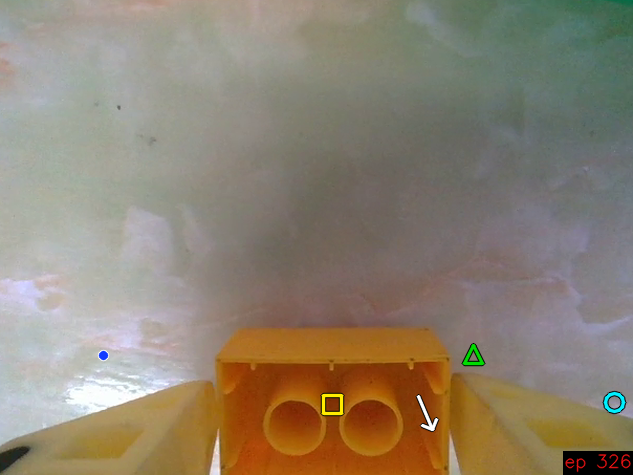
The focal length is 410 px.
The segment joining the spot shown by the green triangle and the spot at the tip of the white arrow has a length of 25 millimeters.
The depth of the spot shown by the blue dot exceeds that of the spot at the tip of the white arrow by 22 millimeters.
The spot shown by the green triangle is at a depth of 104 millimeters.
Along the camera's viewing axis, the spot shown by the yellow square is 95 millimeters out.
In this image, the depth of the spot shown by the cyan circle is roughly 103 millimeters.
